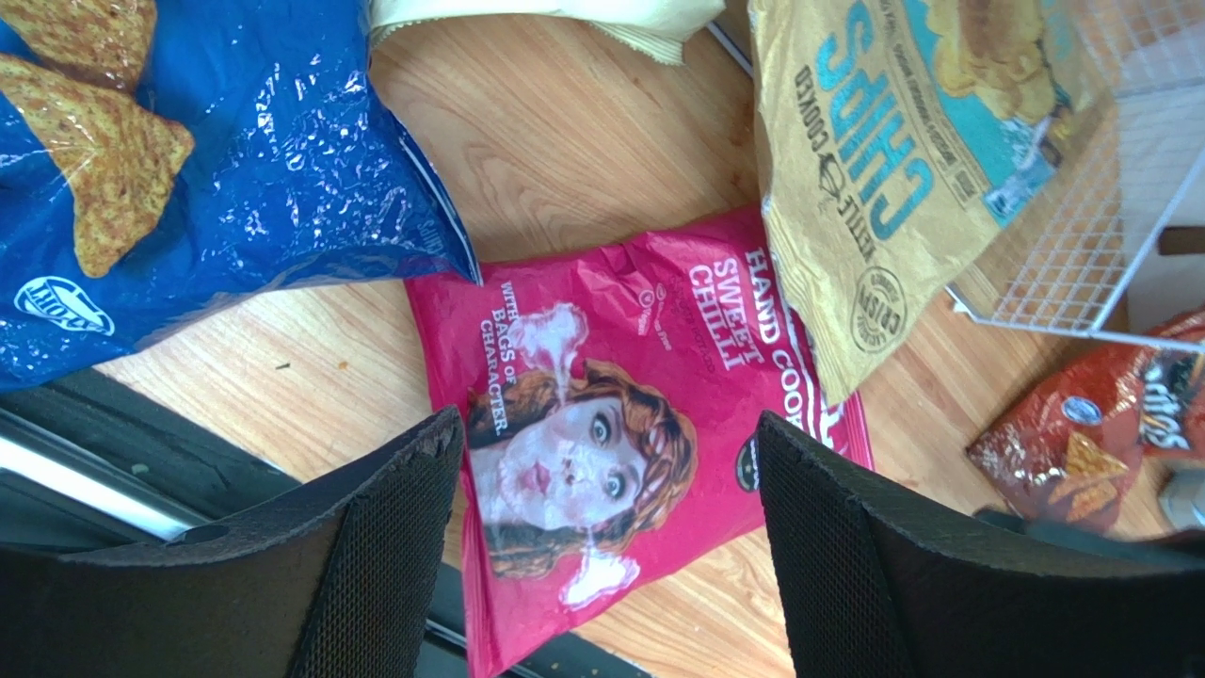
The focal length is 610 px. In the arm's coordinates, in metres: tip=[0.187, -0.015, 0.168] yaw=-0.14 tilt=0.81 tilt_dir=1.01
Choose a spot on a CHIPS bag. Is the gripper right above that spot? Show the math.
CHIPS bag: at (613, 361)
Going straight down, the gripper lands at: (497, 349)
Gap right in the image ≈ 0.055 m
Gap up in the image ≈ -0.008 m
Image right, in the arm's axes = (cos(yaw), sin(yaw)) = (cos(-0.14), sin(-0.14)) = (0.990, -0.140)
Image up, in the arm's axes = (-sin(yaw), cos(yaw)) = (0.140, 0.990)
Move = gap right × image right + gap up × image up = 0.055 × (0.990, -0.140) + (-0.008) × (0.140, 0.990) = (0.053, -0.016) m
Goal = tip + move = (0.187, -0.015) + (0.053, -0.016) = (0.240, -0.031) m
Length of the move = √(0.053² + (-0.016)²) = 0.055 m
Lined up (within 0.02 m)? 0.055 ≥ 0.02, so no
